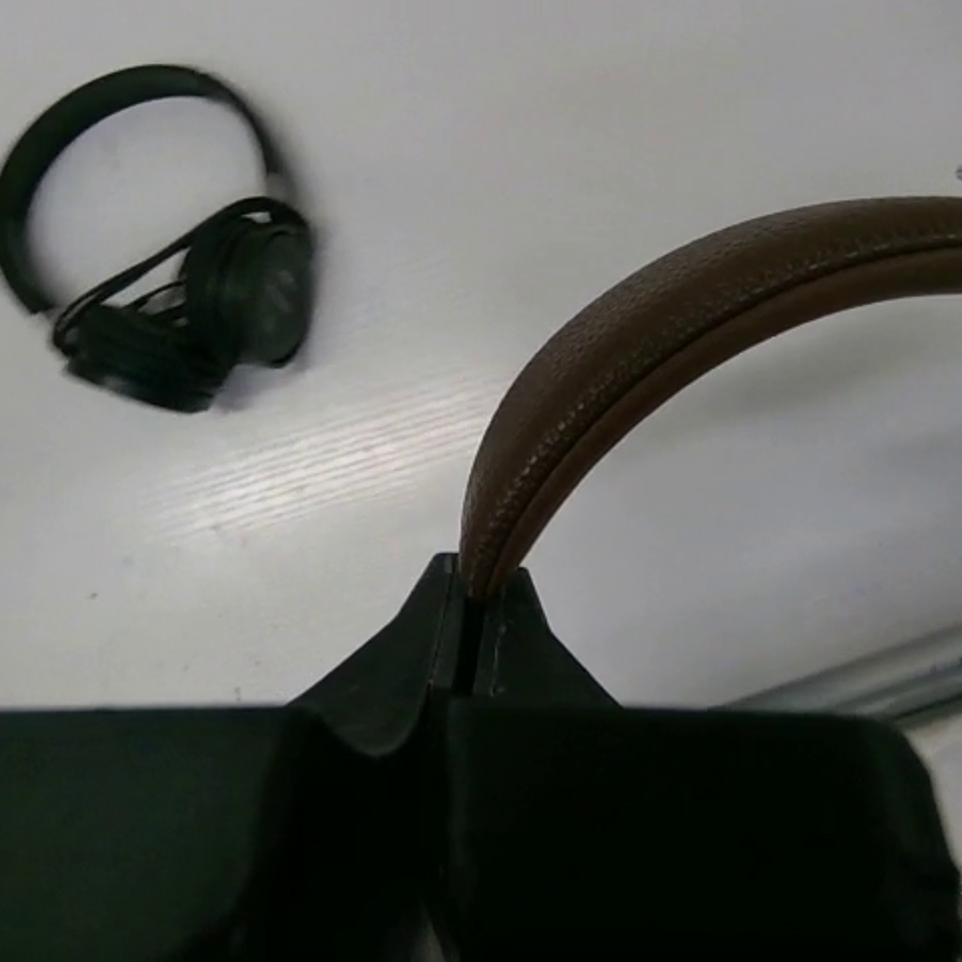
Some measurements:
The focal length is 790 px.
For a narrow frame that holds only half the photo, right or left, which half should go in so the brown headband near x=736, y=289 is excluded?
Left.
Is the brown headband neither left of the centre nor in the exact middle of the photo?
Yes.
